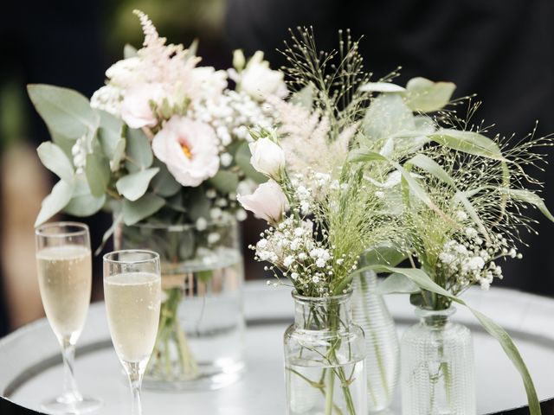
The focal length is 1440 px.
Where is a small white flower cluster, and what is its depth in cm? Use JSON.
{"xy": [299, 256], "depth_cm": 121.7}
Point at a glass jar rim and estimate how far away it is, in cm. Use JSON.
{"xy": [182, 225], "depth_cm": 147.0}
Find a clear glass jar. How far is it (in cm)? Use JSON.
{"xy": [194, 303], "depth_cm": 148.0}
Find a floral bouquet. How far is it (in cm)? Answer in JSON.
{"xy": [161, 162], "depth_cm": 144.8}
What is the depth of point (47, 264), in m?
1.40
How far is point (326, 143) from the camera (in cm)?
133.7
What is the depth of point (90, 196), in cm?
144.8
